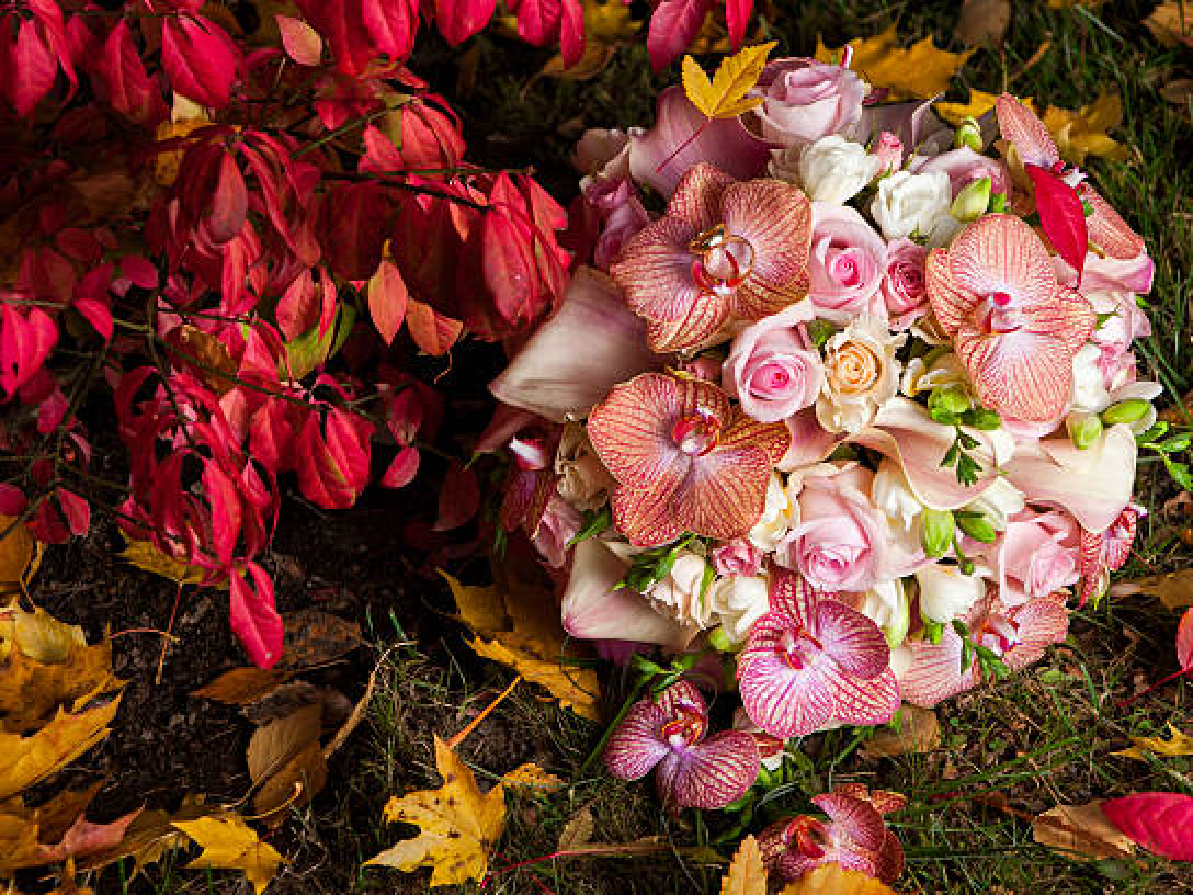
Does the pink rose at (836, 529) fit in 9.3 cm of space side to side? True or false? true
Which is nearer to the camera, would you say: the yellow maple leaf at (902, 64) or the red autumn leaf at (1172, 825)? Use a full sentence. Of the yellow maple leaf at (902, 64) and the red autumn leaf at (1172, 825), the camera is closer to the red autumn leaf.
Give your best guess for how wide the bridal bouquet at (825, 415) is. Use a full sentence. The estimated width of the bridal bouquet at (825, 415) is 30.2 cm.
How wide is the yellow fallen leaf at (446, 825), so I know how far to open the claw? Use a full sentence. A grasp on the yellow fallen leaf at (446, 825) requires a jaw opening of about 4.9 cm.
